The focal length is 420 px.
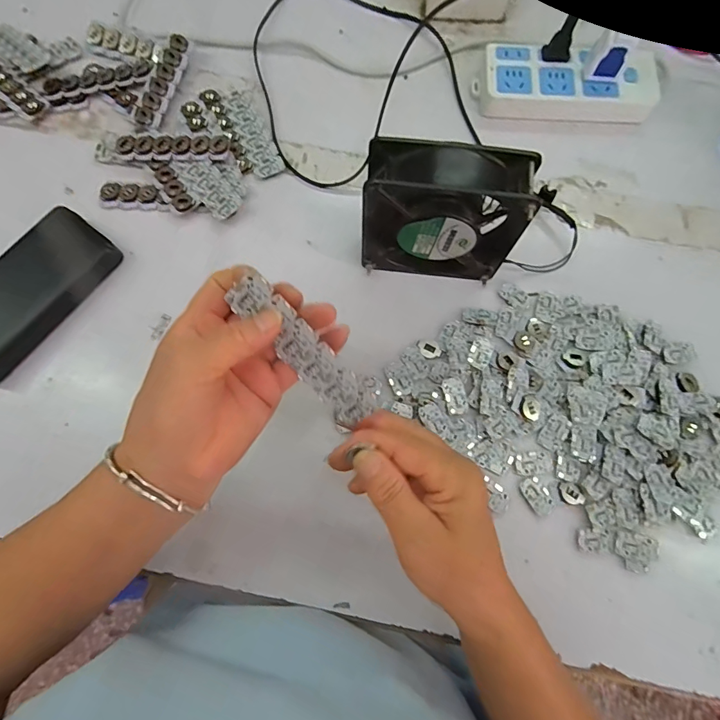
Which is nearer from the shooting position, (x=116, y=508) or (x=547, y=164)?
(x=116, y=508)

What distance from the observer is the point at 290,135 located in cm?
42.9

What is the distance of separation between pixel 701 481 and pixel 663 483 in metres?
0.037

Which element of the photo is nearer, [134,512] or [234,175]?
[134,512]

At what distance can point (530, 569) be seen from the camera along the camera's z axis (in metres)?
0.327

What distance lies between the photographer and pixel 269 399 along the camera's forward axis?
0.841ft

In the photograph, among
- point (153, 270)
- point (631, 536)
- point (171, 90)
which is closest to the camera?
point (631, 536)

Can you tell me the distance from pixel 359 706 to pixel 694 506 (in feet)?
0.927

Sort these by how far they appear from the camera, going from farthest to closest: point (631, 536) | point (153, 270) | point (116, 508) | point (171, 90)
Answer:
point (171, 90) → point (153, 270) → point (631, 536) → point (116, 508)

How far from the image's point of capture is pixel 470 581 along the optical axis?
22.3 cm

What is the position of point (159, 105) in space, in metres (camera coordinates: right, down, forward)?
(-0.202, -0.256, 0.425)

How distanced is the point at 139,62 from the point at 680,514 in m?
0.654

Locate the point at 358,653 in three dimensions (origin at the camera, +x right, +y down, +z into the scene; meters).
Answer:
(-0.001, 0.194, 0.278)

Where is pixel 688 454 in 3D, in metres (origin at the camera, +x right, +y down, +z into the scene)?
(0.265, 0.076, 0.341)

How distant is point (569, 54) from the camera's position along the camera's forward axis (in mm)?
416

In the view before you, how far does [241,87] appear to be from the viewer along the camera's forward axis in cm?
44.5

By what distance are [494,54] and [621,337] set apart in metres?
0.307

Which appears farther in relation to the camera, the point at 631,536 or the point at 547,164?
the point at 547,164

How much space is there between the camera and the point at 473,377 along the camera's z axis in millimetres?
357

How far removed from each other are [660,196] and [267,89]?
1.340ft

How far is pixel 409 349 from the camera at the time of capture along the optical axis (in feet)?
1.200

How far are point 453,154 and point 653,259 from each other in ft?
0.779

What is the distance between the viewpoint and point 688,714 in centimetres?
95.4
